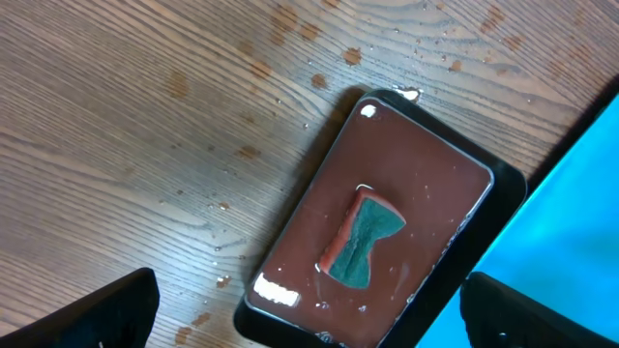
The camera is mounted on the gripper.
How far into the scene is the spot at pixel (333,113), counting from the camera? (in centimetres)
The spot at pixel (333,113) sits about 29.9 cm away.
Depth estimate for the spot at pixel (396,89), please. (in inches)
Its depth is about 11.7 in.
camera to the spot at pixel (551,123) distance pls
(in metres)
The depth is 0.320 m.
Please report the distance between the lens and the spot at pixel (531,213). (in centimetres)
I'd estimate 34.0 cm.
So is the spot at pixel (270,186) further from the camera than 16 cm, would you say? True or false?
True.
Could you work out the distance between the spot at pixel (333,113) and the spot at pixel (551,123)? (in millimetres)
Estimated: 228 mm.
